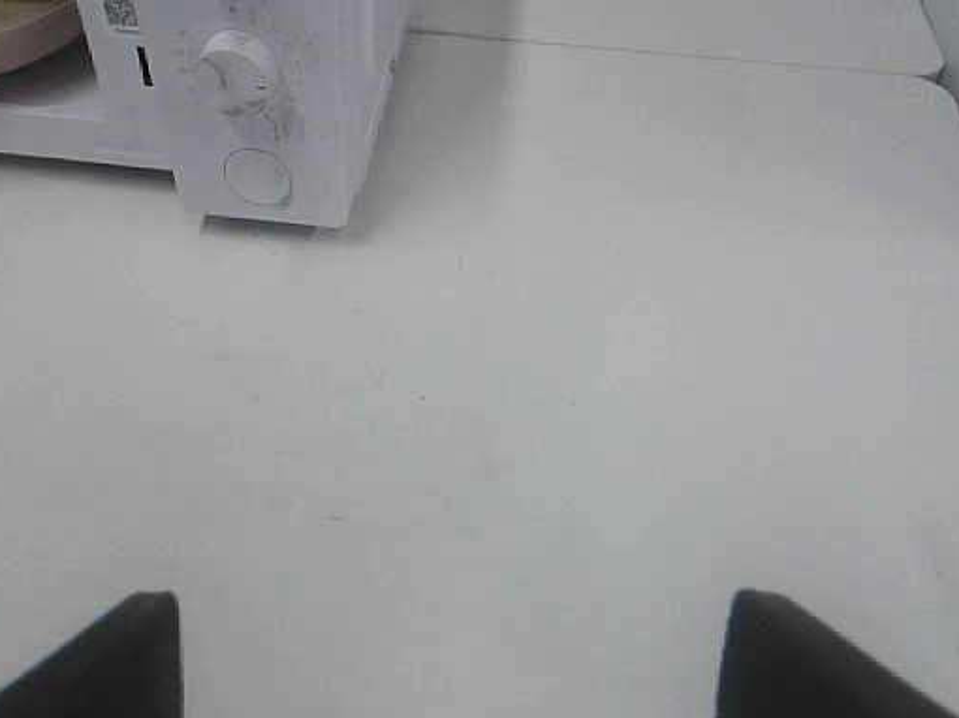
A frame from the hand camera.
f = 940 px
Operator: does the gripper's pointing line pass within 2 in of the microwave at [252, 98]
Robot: no
